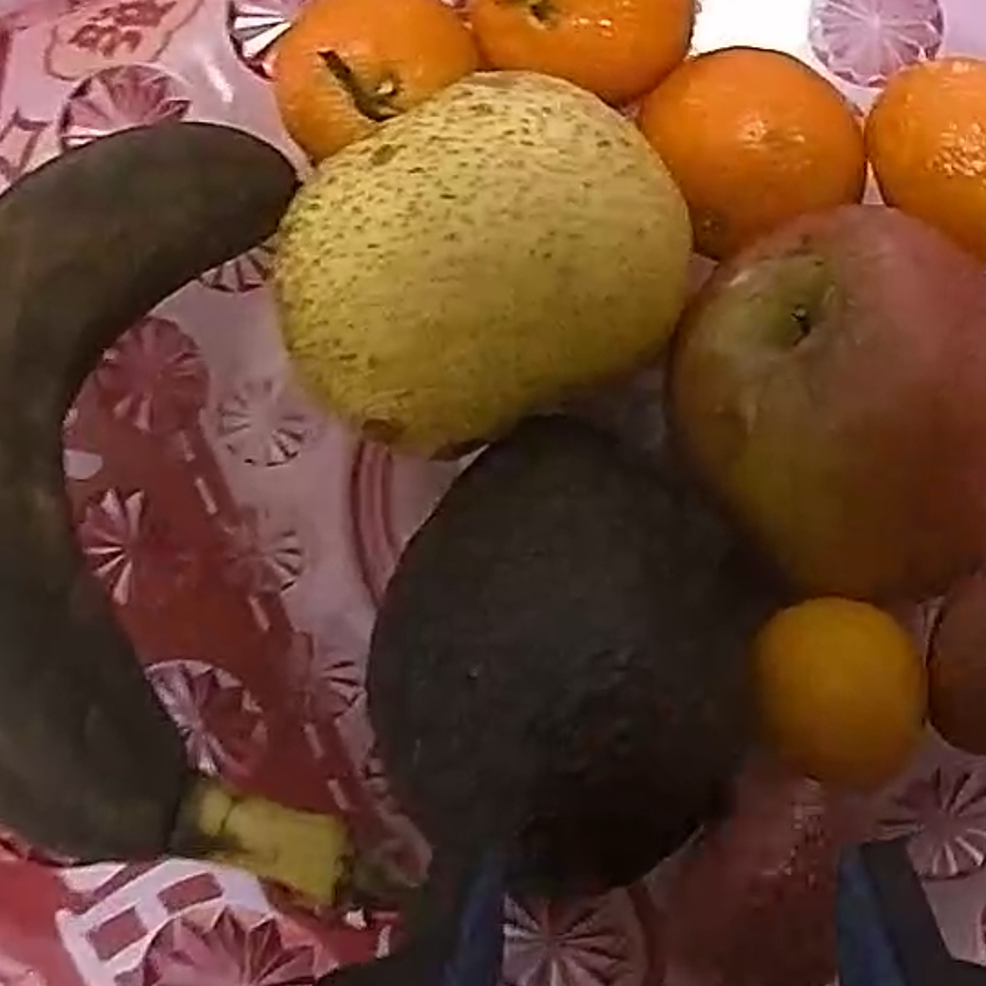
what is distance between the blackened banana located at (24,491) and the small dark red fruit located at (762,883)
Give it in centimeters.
roughly 11.3cm
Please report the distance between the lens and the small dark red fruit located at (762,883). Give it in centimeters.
roughly 14.6cm
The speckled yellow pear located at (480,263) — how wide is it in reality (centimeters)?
roughly 6.8cm
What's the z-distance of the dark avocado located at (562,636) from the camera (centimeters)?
roughly 15.1cm
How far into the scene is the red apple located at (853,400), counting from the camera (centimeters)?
roughly 16.5cm
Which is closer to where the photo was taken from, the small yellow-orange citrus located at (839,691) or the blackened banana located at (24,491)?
the blackened banana
